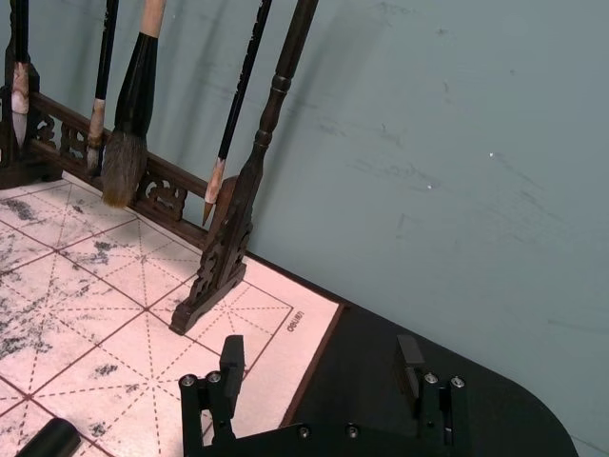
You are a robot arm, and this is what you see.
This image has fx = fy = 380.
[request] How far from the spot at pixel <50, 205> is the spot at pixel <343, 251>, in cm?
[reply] About 31.2 cm.
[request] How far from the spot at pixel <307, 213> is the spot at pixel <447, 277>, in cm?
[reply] About 16.5 cm.
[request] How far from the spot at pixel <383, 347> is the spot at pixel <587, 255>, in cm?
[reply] About 21.2 cm.
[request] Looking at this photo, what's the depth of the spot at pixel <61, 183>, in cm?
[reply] About 42.5 cm.
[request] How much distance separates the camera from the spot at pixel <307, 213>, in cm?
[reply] About 41.9 cm.
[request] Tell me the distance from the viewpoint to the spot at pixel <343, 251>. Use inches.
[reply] About 16.6 in.
